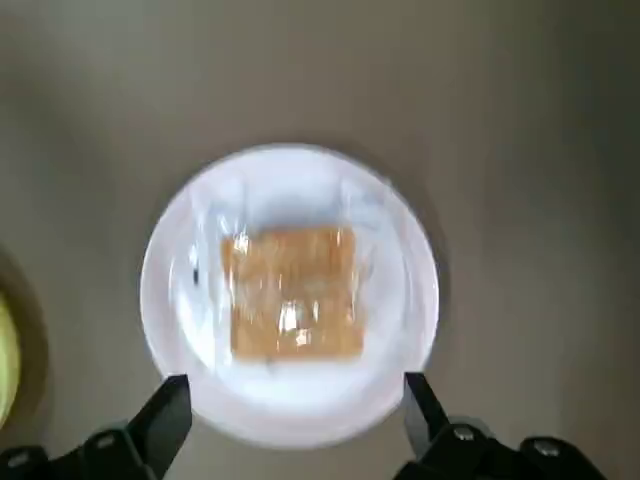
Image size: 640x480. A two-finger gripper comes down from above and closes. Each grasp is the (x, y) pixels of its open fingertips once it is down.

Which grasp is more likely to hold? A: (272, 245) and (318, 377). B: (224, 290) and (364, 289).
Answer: B

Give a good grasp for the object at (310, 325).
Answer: [[224, 294], [365, 285]]

